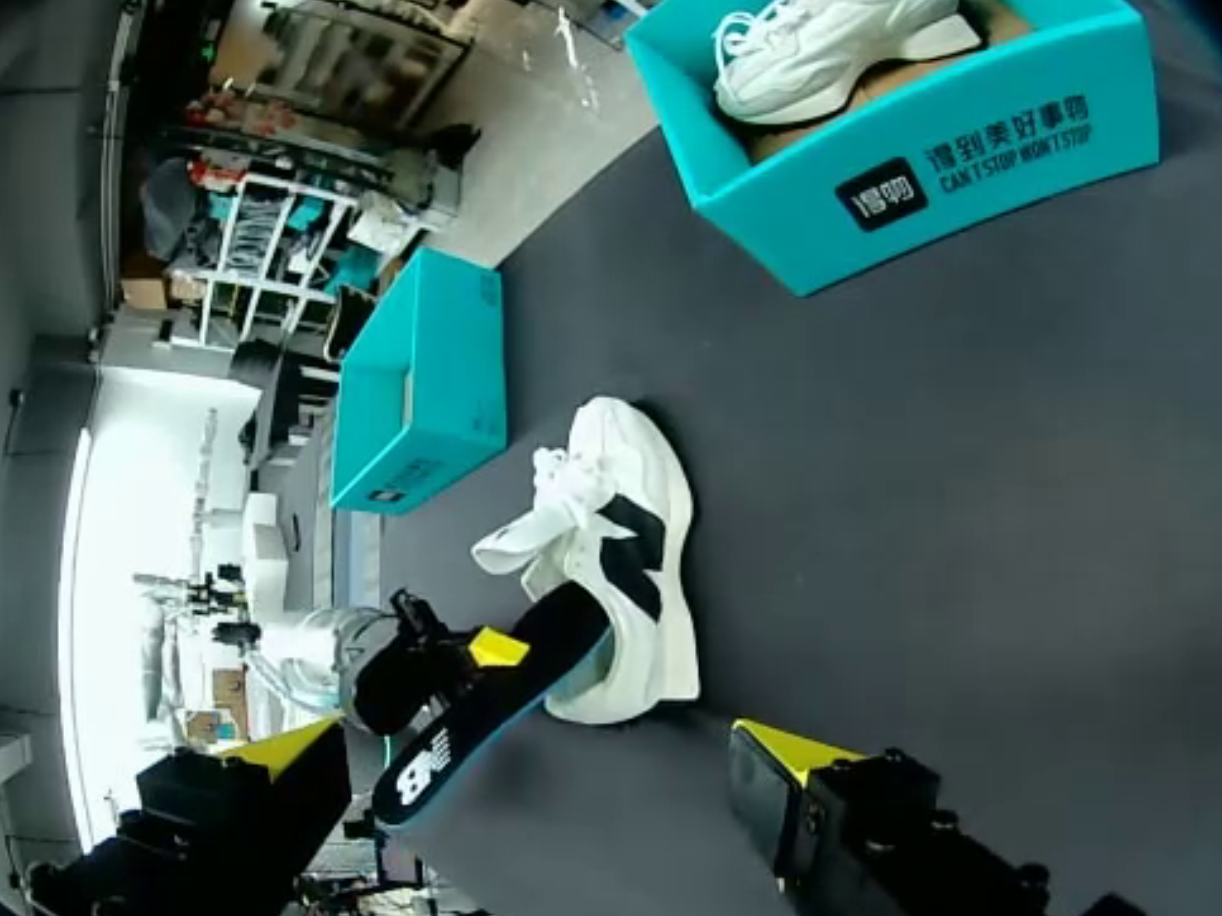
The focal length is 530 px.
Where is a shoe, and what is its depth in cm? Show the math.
Pixel: (605, 527)
Edge pixels: (548, 452), (668, 700)
Apparent size = sqrt((668 - 548)^2 + (700 - 452)^2) = 276 px
Physical size: about 23.4 cm
Distance from the camera = focal length * physical size / apparent size = 530 * 23.4 / 276 = 44.9 cm
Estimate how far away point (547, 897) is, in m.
0.542
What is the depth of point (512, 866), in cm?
60.4
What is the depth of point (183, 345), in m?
3.893
